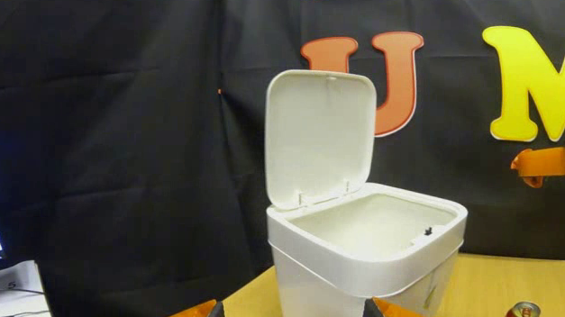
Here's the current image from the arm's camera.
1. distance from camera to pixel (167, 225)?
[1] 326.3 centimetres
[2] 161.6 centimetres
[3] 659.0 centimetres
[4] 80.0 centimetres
4
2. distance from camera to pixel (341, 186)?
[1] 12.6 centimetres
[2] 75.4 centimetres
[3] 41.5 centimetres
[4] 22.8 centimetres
3
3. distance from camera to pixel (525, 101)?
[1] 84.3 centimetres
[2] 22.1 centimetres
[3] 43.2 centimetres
3
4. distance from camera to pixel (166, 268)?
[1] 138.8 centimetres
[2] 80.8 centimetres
2
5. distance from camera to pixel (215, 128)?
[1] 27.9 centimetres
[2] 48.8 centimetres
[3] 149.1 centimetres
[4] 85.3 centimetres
4
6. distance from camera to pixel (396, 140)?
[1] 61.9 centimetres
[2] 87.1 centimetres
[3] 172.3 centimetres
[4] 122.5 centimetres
1
